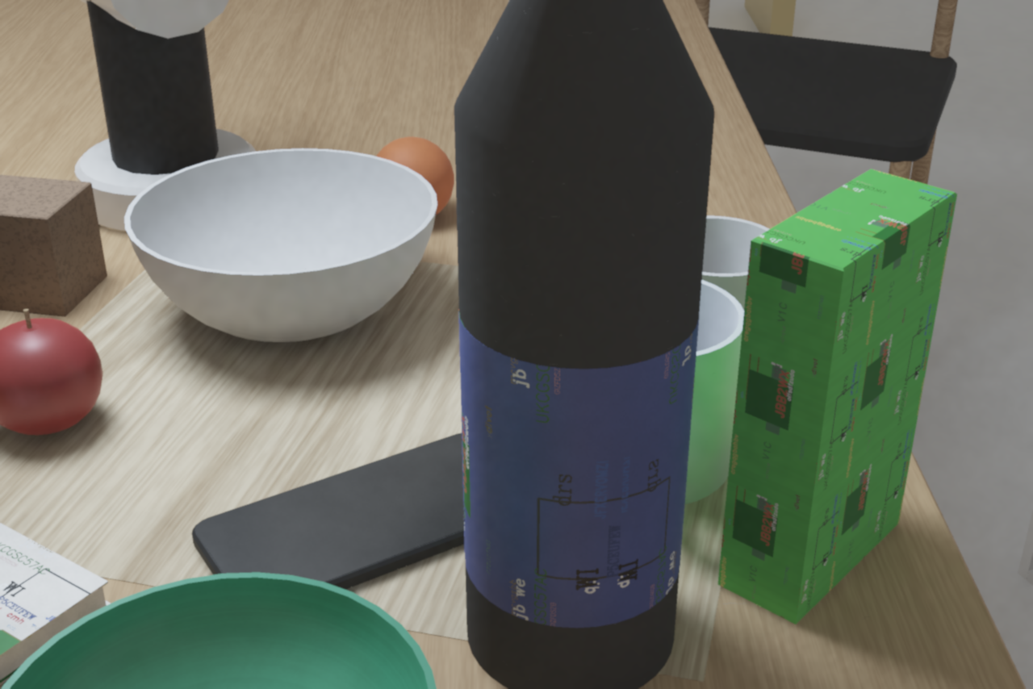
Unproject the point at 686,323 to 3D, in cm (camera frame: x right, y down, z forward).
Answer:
(5.9, -0.7, 46.6)

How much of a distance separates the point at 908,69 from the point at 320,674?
1.701 metres

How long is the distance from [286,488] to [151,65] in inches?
14.12

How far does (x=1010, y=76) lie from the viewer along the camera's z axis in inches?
133.62

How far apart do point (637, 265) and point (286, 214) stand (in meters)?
0.469

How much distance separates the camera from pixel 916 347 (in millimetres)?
569

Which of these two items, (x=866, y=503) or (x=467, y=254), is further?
(x=866, y=503)

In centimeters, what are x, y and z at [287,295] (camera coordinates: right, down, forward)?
(-12.2, -2.6, 71.4)

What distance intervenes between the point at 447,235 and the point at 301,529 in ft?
1.118

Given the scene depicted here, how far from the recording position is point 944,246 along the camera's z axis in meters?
0.555

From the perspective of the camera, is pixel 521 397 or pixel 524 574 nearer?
pixel 521 397

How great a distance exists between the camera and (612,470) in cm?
47.5

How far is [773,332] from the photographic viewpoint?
0.517 meters

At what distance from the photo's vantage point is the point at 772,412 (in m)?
0.533

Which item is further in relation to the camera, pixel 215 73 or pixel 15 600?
pixel 215 73

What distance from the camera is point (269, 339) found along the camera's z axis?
29.83 inches

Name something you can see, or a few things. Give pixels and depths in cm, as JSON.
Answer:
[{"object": "phone", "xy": [346, 521], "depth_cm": 61.9}, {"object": "box", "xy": [830, 386], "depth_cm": 51.1}]

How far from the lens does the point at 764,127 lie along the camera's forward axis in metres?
1.795
